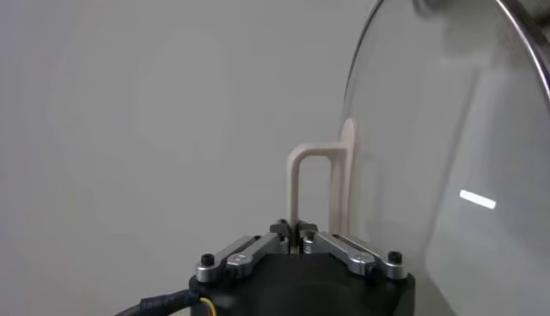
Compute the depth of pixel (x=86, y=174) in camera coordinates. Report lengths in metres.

0.642 metres

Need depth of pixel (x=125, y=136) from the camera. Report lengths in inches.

23.9 inches

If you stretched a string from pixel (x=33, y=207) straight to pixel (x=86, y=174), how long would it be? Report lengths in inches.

7.2 inches

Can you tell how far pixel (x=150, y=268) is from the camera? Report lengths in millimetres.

679 millimetres

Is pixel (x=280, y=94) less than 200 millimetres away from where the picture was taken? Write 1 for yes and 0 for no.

0

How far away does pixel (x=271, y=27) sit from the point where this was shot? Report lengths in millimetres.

523 millimetres

